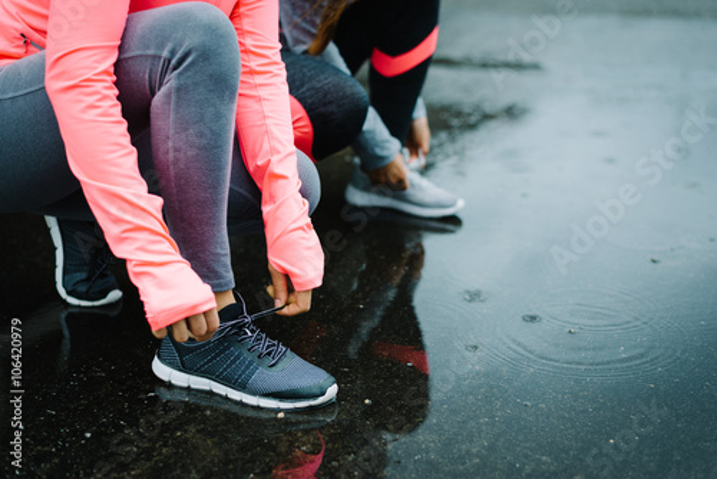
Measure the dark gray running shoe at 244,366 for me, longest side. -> Approximately 25cm.
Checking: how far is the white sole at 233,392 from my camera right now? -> Approximately 149cm.
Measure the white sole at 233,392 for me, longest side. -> Approximately 26cm.
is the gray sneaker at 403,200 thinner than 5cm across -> No.
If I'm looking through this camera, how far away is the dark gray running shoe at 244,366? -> Approximately 149cm.
